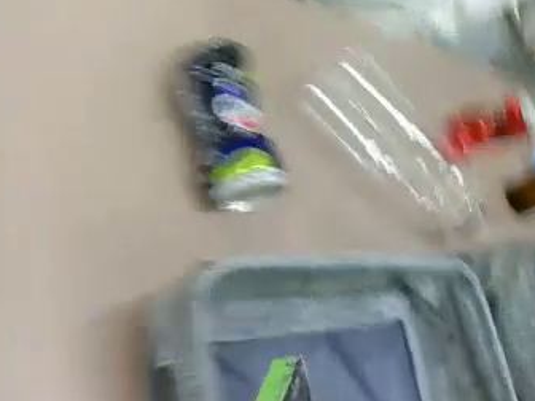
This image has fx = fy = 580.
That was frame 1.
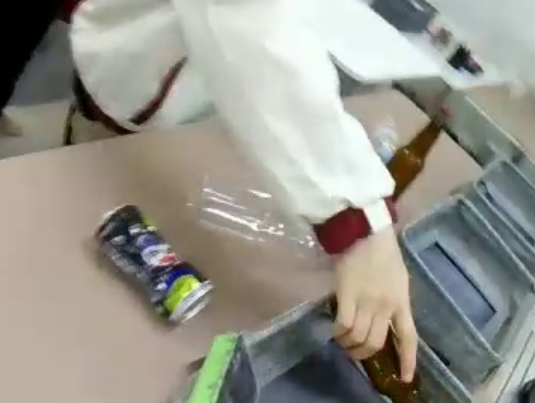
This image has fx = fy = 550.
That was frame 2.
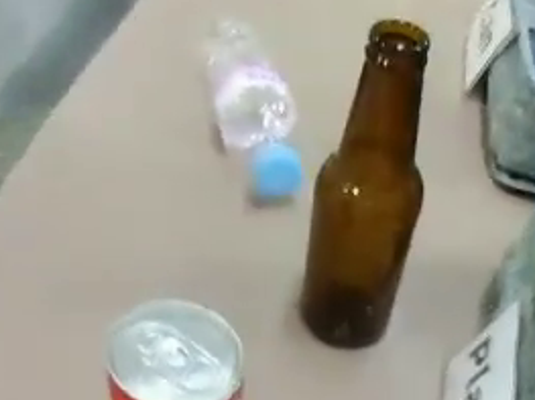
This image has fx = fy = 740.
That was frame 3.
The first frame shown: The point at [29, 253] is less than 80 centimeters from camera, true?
yes
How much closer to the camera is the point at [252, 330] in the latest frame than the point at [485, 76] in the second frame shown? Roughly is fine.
194 centimeters
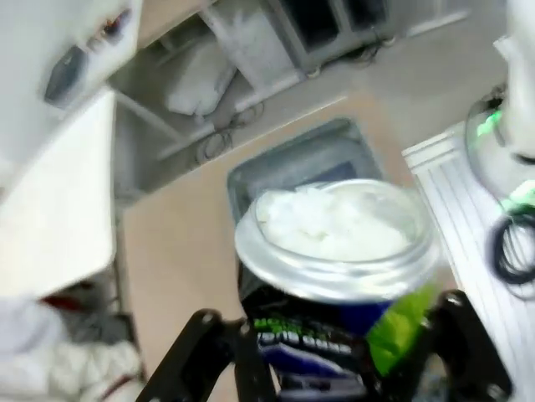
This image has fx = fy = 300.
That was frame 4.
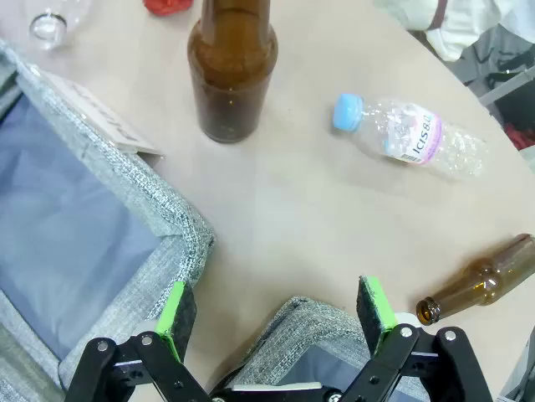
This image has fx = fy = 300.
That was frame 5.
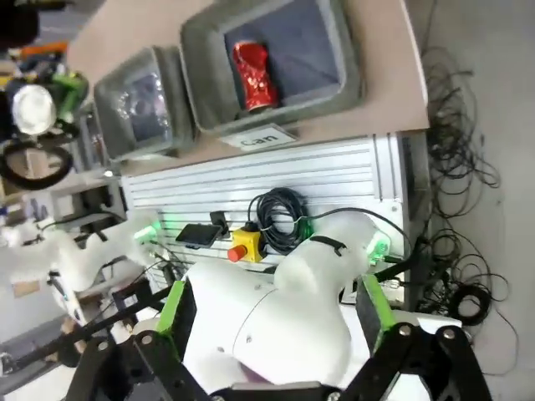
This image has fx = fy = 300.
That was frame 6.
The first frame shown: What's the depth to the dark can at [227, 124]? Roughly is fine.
43 centimeters
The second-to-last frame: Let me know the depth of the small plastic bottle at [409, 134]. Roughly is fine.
24 centimeters
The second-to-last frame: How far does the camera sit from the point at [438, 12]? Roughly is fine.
35 centimeters
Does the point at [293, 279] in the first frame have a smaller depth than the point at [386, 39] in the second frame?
yes
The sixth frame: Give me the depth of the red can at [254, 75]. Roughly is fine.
47 centimeters
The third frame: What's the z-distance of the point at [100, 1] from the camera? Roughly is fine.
235 centimeters
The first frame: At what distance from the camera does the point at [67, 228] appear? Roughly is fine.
37 centimeters
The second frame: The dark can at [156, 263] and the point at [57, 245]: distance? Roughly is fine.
11 centimeters
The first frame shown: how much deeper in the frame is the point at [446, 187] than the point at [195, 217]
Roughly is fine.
21 centimeters
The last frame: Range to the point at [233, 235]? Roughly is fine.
78 centimeters
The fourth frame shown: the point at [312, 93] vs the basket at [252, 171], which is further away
the point at [312, 93]
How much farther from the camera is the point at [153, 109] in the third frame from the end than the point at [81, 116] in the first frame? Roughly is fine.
161 centimeters
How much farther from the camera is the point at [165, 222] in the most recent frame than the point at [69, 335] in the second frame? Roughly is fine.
56 centimeters
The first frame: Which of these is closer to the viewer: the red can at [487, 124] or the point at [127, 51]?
the point at [127, 51]
